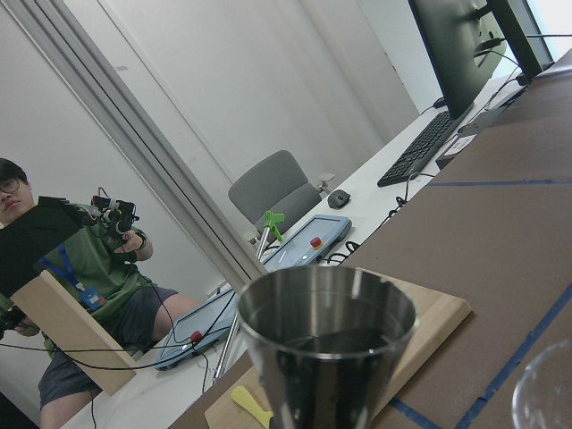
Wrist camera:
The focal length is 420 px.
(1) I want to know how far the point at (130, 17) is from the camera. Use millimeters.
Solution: 2422 mm
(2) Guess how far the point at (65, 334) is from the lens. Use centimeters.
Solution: 115.3 cm
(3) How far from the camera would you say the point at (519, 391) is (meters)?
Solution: 0.158 m
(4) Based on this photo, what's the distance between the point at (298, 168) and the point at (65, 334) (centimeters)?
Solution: 155.9 cm
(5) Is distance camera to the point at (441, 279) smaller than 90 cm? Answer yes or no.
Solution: yes
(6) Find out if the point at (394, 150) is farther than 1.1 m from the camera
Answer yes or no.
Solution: yes
